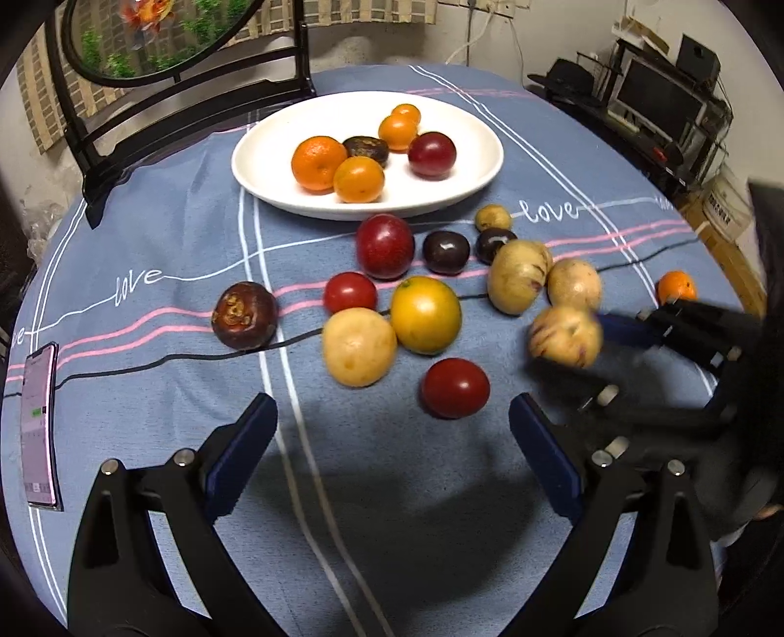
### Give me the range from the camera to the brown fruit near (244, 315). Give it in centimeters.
15.5 centimeters.

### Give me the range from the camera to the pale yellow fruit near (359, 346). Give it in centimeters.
13.8 centimeters.

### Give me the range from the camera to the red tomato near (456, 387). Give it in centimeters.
13.3 centimeters.

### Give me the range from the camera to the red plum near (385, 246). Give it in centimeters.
17.1 centimeters.

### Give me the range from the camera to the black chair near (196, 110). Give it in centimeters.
27.1 centimeters.

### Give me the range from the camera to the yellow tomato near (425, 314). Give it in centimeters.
14.5 centimeters.

